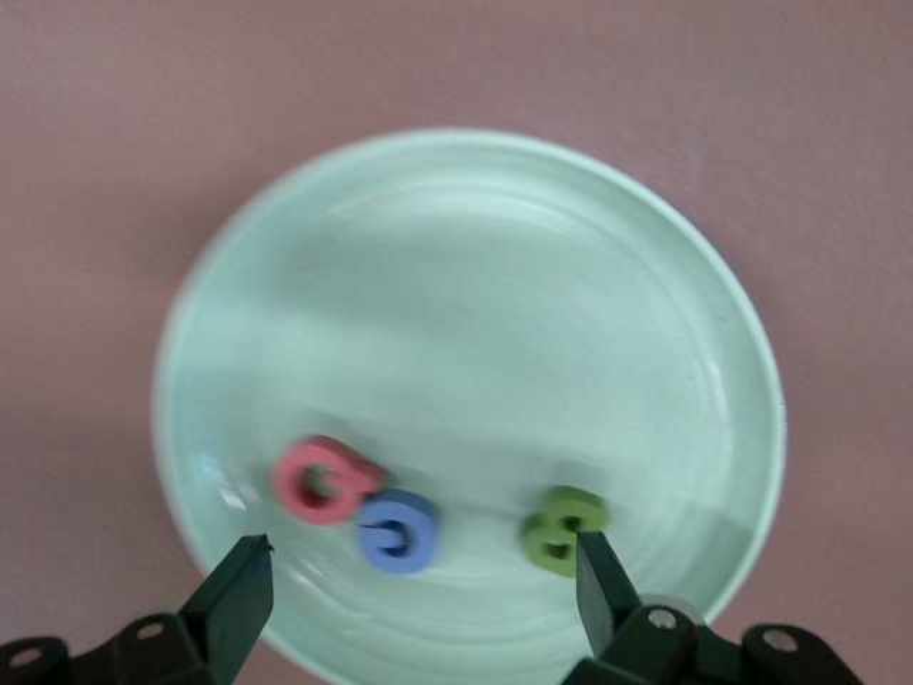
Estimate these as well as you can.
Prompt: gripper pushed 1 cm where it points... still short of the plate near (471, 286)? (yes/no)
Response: yes

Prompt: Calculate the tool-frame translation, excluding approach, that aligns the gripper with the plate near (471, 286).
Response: The gripper should go 1.5 cm to the right and 7.6 cm up.

